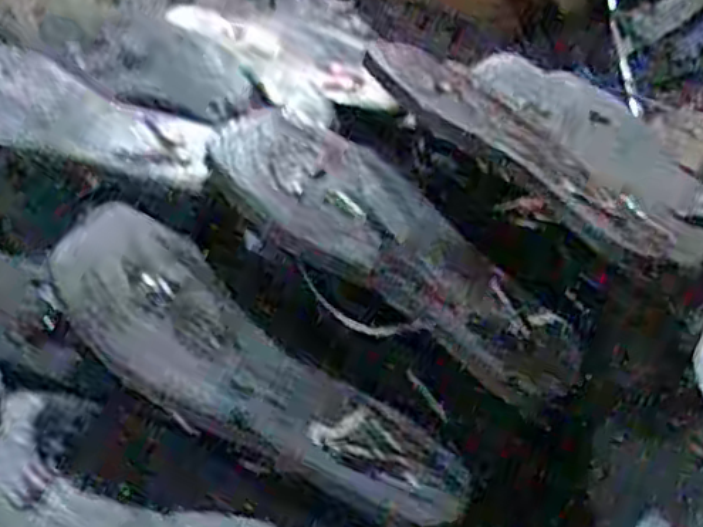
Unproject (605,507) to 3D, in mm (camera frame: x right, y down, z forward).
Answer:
(156, 150, 576)

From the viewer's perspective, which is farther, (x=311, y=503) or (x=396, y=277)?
(x=396, y=277)

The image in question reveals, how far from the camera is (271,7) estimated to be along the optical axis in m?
0.950

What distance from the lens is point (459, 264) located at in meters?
0.572

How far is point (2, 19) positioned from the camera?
0.949m

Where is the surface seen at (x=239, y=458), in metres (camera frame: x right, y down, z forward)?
(-0.058, 0.101, 0.504)

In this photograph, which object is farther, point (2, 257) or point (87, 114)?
point (87, 114)

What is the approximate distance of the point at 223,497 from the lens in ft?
1.623

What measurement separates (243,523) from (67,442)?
0.326ft

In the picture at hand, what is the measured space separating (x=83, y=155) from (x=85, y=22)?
0.467m

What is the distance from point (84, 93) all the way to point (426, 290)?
25.3 centimetres

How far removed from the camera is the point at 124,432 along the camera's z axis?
1.657 feet

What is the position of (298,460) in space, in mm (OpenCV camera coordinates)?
(-27, 103, 505)

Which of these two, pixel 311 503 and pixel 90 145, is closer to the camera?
pixel 311 503

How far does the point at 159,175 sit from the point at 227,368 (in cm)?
12.7

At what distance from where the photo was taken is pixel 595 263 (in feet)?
1.936

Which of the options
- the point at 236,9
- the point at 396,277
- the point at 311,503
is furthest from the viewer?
the point at 236,9

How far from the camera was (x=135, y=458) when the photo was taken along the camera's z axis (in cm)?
50.0

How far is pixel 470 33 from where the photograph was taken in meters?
0.942

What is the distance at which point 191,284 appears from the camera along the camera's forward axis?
548 millimetres

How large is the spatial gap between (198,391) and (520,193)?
229 mm

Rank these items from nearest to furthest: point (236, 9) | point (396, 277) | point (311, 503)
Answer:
1. point (311, 503)
2. point (396, 277)
3. point (236, 9)

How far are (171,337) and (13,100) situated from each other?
19.4 centimetres
